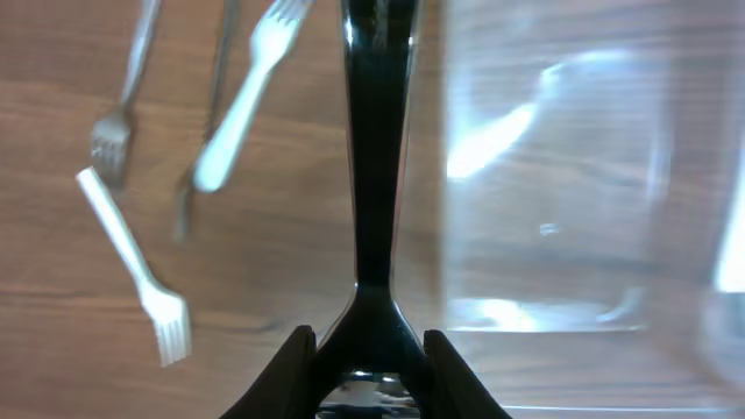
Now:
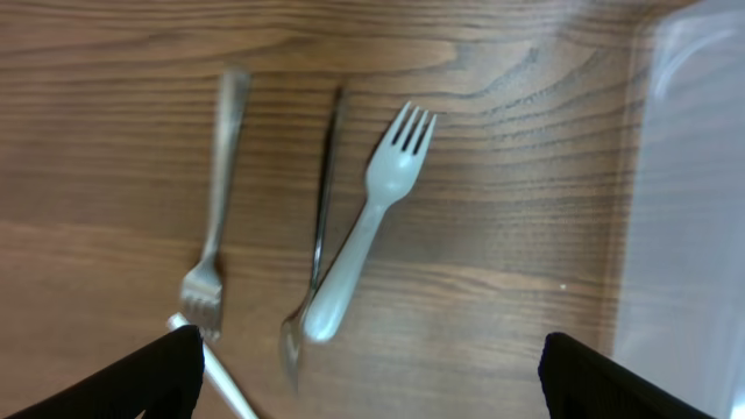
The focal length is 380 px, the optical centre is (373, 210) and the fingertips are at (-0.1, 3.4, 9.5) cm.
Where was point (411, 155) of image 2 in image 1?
[284, 25]
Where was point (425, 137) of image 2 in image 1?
[299, 12]
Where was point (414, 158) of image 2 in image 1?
[287, 28]
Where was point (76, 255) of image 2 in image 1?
[5, 110]
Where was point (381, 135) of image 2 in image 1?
[265, 9]
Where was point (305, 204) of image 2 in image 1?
[206, 68]
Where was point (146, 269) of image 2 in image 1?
[65, 123]
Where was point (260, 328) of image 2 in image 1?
[161, 183]
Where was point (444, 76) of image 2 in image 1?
out of view
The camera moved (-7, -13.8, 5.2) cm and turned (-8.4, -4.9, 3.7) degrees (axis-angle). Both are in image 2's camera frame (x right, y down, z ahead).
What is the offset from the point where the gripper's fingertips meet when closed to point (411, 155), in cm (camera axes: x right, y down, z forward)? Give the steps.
In image 1: (284, 25)
Lens distortion: small
Without the rotation = (284, 25) rotated by (8.4, 4.9, -3.7) degrees = (297, -40)
Disparity in y = -40 - 155 = -195 px
Pixels from centre = -40 - 210 = -250 px
Depth = (focal length · move down - pixels from centre · move ahead) / disparity = (380 · (-13.8) - (-250) · 5.2) / (-195) = (-5244 - (-1300)) / (-195) = -3944 / (-195) = 20.2 cm
Right of the camera = (x - centre x) · depth / focal length = (411 - 373) · 20.2 / 380 = 2.0 cm
Down from the camera = (y - centre y) · depth / focal length = (155 - 210) · 20.2 / 380 = -2.9 cm
Offset = (right, down, depth) - fingertips = (2.0, -2.9, 20.2) - (-0.1, 3.4, 9.5) = (2.1, -6.3, 10.7) cm
Would the fingertips close on that exact spot? no
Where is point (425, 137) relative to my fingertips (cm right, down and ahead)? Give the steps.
In image 1: (299, 12)
Lens distortion: small
Without the rotation = (299, 12) rotated by (8.4, 4.9, -3.7) degrees = (312, -57)
Disparity in y = -57 - 137 = -194 px
Pixels from centre = -57 - 210 = -267 px
Depth = (focal length · move down - pixels from centre · move ahead) / disparity = (380 · (-13.8) - (-267) · 5.2) / (-194) = (-5244 - (-1388.4)) / (-194) = -3855.6 / (-194) = 19.9 cm
Right of the camera = (x - centre x) · depth / focal length = (425 - 373) · 19.9 / 380 = 2.7 cm
Down from the camera = (y - centre y) · depth / focal length = (137 - 210) · 19.9 / 380 = -3.8 cm
Offset = (right, down, depth) - fingertips = (2.7, -3.8, 19.9) - (-0.1, 3.4, 9.5) = (2.8, -7.2, 10.4) cm
Would the fingertips close on that exact spot? no
